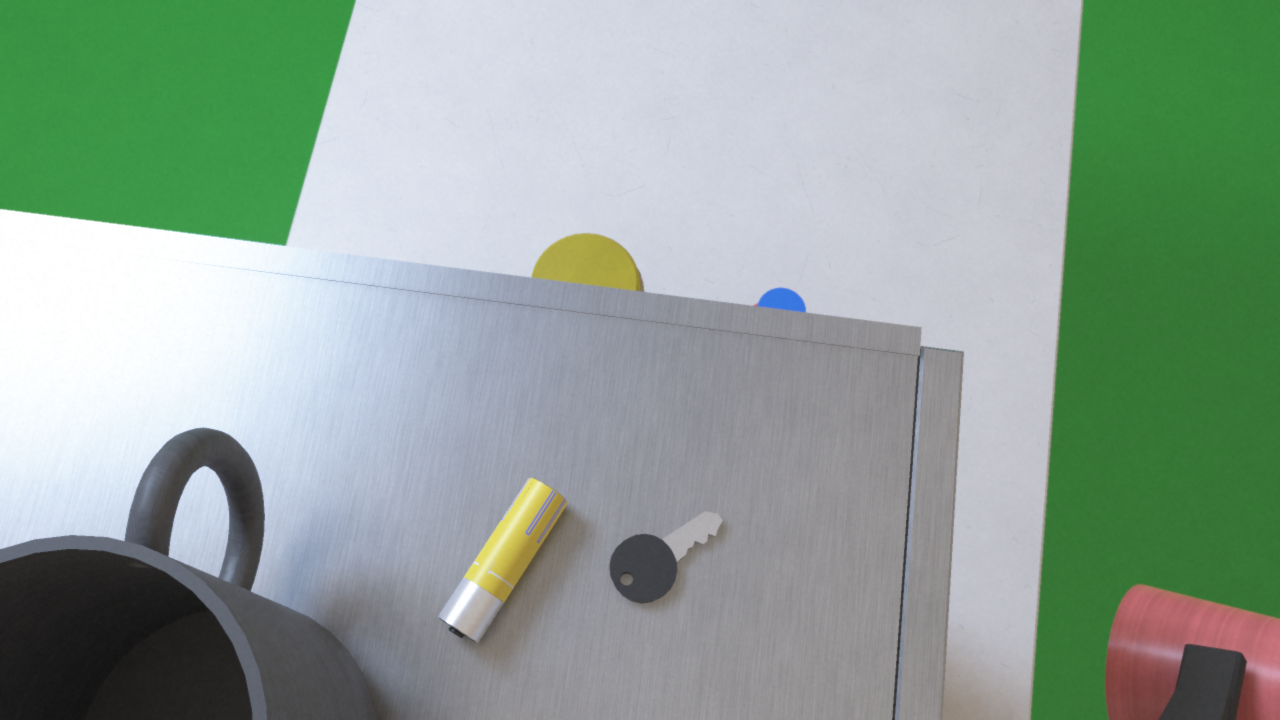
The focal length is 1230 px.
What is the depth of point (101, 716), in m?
0.360
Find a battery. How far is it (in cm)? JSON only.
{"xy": [503, 560], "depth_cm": 36.4}
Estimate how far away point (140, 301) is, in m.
0.405
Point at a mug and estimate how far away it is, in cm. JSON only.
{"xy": [154, 629], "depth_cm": 36.6}
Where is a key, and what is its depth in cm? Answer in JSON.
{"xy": [657, 558], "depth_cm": 37.5}
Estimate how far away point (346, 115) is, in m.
0.929
